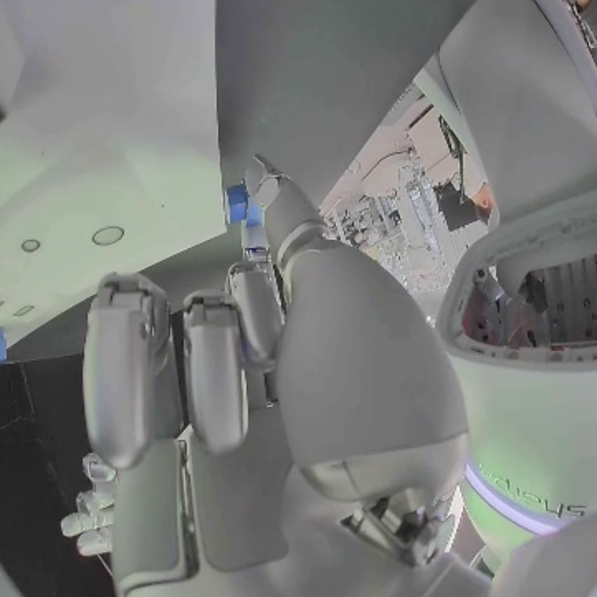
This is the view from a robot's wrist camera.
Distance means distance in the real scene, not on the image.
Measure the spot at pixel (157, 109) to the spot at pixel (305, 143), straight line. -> Looks like 116 mm.
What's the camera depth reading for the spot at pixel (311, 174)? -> 217 mm or so.
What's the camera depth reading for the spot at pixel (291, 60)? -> Somewhere near 80 mm.
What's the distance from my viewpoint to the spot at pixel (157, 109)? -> Maybe 65 mm.
